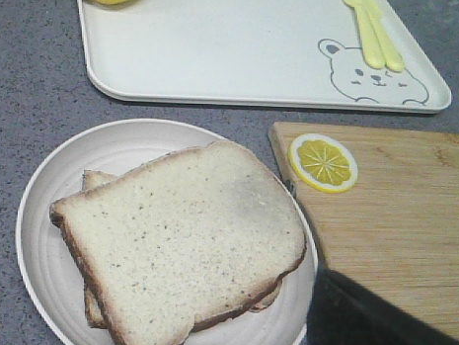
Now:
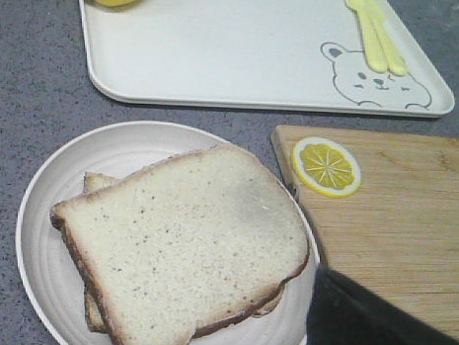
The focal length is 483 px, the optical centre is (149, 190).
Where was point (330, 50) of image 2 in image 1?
[327, 47]
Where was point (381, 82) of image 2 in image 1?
[378, 78]
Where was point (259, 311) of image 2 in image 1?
[257, 306]
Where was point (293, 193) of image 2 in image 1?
[290, 189]
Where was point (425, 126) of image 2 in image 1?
[423, 121]
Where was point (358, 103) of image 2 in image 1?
[356, 99]
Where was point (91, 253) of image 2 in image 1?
[90, 249]
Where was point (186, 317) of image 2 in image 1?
[184, 312]
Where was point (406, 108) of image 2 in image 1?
[403, 104]
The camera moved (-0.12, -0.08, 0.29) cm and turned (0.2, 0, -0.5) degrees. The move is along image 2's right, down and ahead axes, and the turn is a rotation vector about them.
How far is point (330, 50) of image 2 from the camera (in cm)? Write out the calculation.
Match in image 1: (327, 47)
Lens distortion: small
With the camera's turn undone = (327, 47) rotated by (-0.2, 0, 0.5) degrees = (328, 50)
Shift in x = 328 - 330 = -2 px, too small to triangulate
Depth ≈ 51.3 cm
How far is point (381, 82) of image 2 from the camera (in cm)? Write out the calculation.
Match in image 1: (378, 78)
Lens distortion: small
With the camera's turn undone = (378, 78) rotated by (-0.2, 0, 0.5) degrees = (379, 82)
Shift in x = 379 - 381 = -2 px, too small to triangulate
Depth ≈ 50.1 cm
